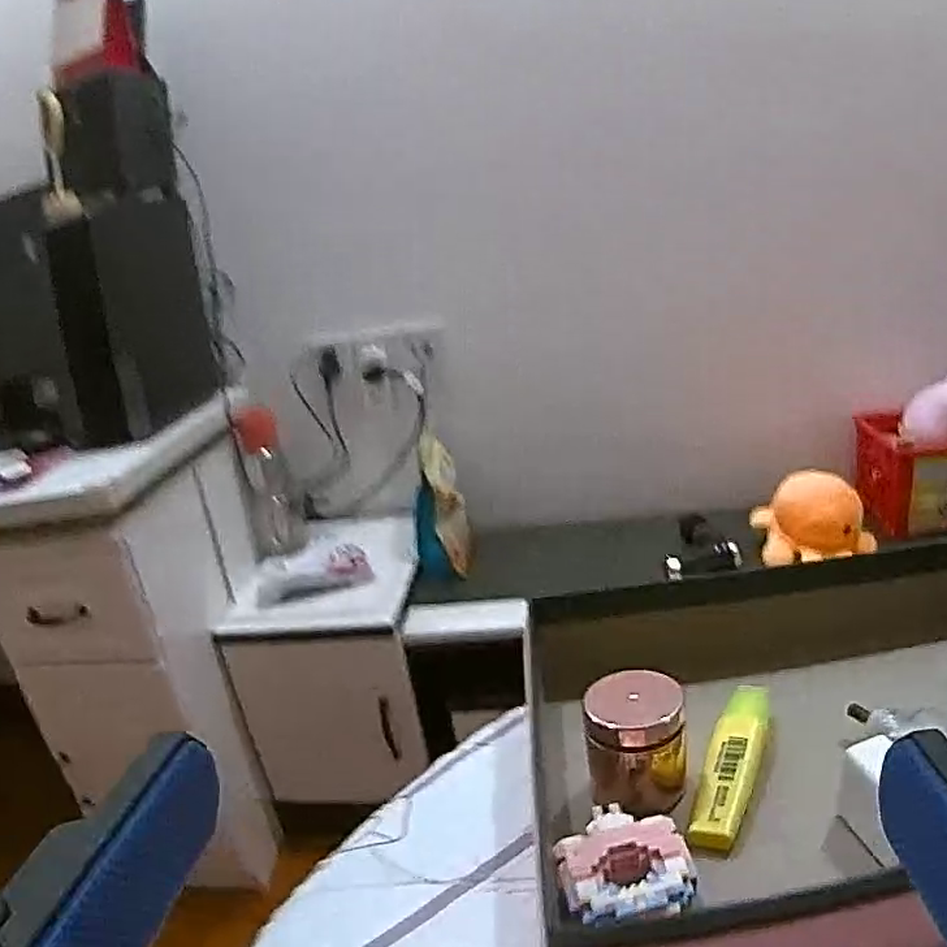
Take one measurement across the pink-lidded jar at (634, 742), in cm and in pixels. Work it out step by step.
True size: about 4.3 cm
Edge pixels: (586, 745), (684, 740)
Size in pixels = sqrt((684 - 586)^2 + (745 - 740)^2) = 98 px
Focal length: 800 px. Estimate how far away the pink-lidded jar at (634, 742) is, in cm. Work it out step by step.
Depth = focal length * true size / size in pixels = 800 * 4.3 / 98 = 35.1 cm
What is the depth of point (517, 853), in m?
0.330
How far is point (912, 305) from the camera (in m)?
1.319
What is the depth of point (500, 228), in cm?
129.5
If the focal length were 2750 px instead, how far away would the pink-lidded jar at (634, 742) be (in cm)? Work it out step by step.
Depth = focal length * true size / size in pixels = 2750 * 4.3 / 98 = 120.7 cm
